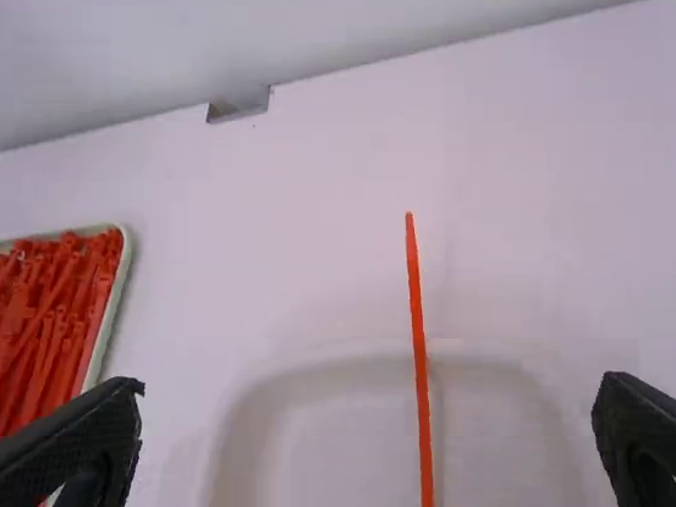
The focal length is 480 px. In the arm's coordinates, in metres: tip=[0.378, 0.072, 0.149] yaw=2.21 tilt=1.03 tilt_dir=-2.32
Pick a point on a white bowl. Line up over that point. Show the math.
White bowl: pixel (306, 428)
Going straight down, the gripper lands at: (475, 472)
Offset right in the image ≈ -0.096 m
Offset up in the image ≈ 0.027 m
Image right, in the arm's axes = (cos(yaw), sin(yaw)) = (cos(2.21), sin(2.21)) = (-0.597, 0.803)
Image up, in the arm's axes = (-sin(yaw), cos(yaw)) = (-0.803, -0.597)
Move = offset right × image right + offset up × image up = -0.096 × (-0.597, 0.803) + 0.027 × (-0.803, -0.597) = (0.036, -0.093) m
Goal = tip + move = (0.378, 0.072) + (0.036, -0.093) = (0.414, -0.021) m
Distance to move = √(0.036² + (-0.093)²) = 0.100 m
Lined up already (within 0.02 m)? 0.100 ≥ 0.02, so no
